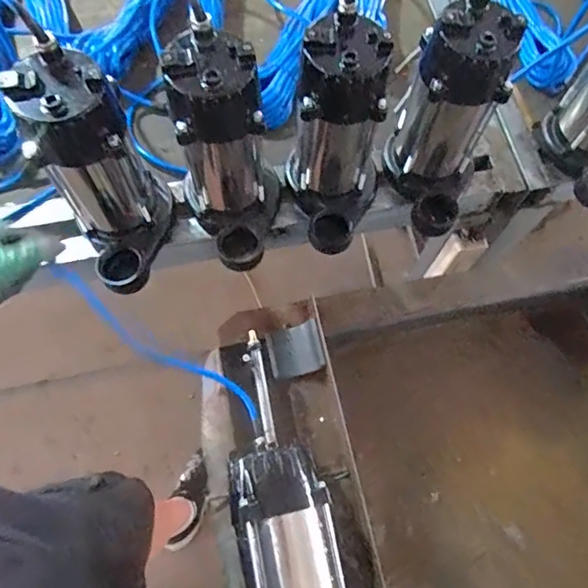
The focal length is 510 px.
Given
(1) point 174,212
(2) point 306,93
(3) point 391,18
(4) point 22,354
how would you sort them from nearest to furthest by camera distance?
(2) point 306,93 → (1) point 174,212 → (3) point 391,18 → (4) point 22,354

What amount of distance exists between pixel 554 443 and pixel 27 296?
113.9 cm

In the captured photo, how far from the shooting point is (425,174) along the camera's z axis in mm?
670

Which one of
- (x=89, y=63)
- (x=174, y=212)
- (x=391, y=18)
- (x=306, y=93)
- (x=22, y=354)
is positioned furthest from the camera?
(x=22, y=354)

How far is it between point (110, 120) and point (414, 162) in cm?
36.9

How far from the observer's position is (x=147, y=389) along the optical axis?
4.478 ft

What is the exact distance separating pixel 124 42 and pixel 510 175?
582mm

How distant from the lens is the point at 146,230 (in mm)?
638

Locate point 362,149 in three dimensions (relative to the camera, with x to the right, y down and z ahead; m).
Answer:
(0.081, -0.170, 0.600)

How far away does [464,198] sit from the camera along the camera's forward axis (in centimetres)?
70.3

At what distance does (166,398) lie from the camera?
4.491ft

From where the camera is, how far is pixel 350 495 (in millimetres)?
550

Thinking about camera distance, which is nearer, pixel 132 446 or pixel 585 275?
pixel 585 275

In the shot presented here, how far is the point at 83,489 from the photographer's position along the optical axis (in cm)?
67.9

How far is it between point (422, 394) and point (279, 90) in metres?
0.53

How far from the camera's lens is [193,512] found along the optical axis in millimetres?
1222

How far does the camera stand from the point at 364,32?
49.4 cm

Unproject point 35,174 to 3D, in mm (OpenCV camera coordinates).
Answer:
(-349, -162, 702)

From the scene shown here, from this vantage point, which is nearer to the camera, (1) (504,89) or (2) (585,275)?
(1) (504,89)

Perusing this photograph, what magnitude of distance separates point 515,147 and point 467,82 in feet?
0.82

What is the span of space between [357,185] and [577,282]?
0.33m

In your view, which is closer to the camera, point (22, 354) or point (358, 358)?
point (358, 358)

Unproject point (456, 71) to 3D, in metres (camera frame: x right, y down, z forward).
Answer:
(0.165, -0.226, 0.513)
